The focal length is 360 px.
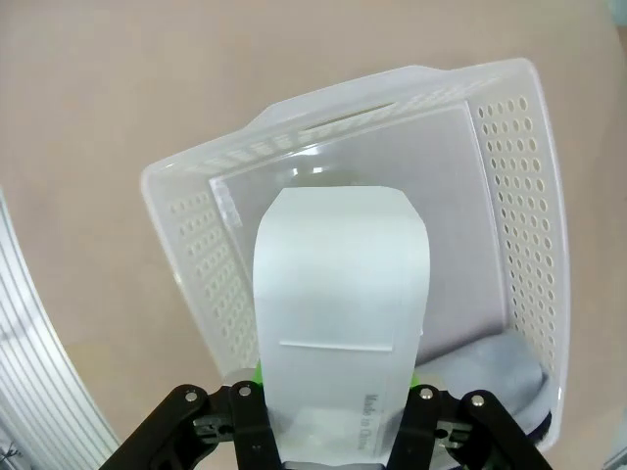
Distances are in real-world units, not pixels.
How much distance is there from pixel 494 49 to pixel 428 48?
0.163ft

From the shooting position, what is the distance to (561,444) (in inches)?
10.38

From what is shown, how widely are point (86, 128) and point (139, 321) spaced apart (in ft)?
0.523

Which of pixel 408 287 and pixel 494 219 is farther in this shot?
pixel 494 219

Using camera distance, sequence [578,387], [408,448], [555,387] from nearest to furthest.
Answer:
[408,448] → [555,387] → [578,387]

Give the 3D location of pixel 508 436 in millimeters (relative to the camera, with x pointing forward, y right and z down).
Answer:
(76, 54, 51)

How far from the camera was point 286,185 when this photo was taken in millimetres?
231

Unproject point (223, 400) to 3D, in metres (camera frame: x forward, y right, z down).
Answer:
(0.102, -0.026, 0.048)

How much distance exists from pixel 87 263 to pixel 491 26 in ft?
1.171

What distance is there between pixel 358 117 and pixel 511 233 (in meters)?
0.127

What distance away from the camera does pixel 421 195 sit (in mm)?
225

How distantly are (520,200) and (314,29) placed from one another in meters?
0.171

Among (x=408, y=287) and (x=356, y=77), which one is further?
(x=356, y=77)

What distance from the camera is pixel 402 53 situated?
0.672ft

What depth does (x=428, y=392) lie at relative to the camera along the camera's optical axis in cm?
9.9

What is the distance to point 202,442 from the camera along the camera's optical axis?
96 millimetres

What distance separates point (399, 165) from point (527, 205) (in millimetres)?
86

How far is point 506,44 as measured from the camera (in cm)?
19.5

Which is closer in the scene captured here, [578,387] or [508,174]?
[508,174]

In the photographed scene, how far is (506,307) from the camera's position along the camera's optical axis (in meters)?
0.237

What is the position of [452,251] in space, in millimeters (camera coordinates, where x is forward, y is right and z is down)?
(231, 99, 4)

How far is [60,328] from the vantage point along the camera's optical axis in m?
0.269

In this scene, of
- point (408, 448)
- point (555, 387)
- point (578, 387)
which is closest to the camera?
point (408, 448)
